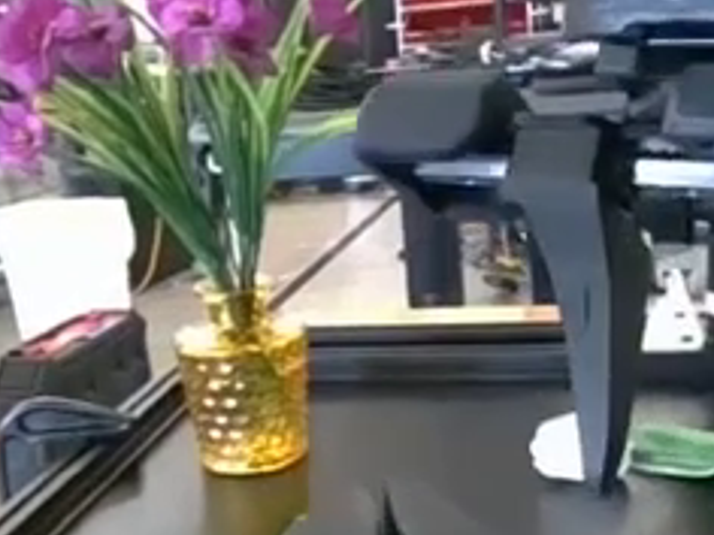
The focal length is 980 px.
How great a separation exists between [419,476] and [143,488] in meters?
0.149

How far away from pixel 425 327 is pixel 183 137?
27.9 cm

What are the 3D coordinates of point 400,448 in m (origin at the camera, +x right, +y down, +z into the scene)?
(0.024, 0.102, 0.544)

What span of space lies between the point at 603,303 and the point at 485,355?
0.406 metres

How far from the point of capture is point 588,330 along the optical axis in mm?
238

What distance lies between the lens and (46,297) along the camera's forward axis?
3114 mm

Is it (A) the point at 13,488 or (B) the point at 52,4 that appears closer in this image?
(B) the point at 52,4

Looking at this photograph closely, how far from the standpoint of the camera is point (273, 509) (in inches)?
19.13

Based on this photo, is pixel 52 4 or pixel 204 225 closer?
pixel 52 4

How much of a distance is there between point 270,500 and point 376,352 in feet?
0.618

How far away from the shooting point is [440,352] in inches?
25.65

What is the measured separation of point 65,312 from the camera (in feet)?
10.237

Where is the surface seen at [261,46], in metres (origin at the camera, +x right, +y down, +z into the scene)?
(-0.042, -0.094, 0.428)

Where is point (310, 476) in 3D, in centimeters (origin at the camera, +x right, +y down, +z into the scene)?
(-2.6, 11.2, 51.9)

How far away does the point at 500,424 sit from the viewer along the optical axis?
56.6 centimetres

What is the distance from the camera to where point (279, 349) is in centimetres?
52.3

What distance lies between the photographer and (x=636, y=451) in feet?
1.632

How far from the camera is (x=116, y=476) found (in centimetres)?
53.5

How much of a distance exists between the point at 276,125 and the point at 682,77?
0.250 m

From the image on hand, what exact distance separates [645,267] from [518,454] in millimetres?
284
